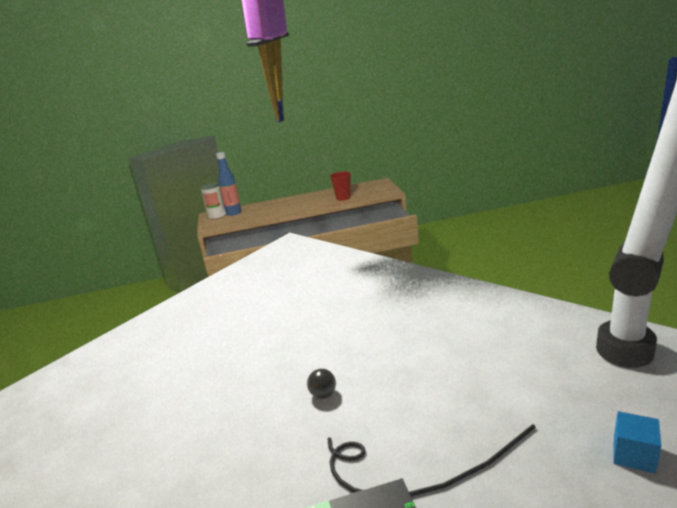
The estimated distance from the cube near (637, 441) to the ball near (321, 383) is 35.5 centimetres.
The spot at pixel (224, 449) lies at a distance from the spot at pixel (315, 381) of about 13.7 centimetres.
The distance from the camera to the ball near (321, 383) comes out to 67.2 centimetres.
